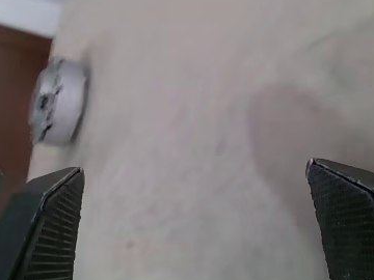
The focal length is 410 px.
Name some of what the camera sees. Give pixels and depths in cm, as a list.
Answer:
- lid (59, 102): 38.4 cm

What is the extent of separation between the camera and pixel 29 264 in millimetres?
62

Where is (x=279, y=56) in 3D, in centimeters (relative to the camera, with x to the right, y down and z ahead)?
(3.2, -2.9, 14.5)

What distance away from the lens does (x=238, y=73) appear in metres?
0.167

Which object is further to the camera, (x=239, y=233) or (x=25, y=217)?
(x=239, y=233)

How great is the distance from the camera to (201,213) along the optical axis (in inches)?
6.83

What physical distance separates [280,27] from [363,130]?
0.056m

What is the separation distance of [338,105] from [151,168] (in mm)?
131

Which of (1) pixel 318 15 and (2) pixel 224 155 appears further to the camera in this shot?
(2) pixel 224 155

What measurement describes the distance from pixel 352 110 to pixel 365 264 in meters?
0.049

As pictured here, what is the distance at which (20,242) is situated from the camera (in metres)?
0.063

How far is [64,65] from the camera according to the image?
0.401 meters

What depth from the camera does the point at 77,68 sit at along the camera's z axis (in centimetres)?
40.9

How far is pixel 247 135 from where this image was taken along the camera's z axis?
15.2 cm

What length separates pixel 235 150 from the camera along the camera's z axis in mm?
158

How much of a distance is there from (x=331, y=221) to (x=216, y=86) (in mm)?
100

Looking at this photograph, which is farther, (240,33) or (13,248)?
(240,33)

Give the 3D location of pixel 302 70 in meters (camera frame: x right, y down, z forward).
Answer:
(0.037, -0.022, 0.133)
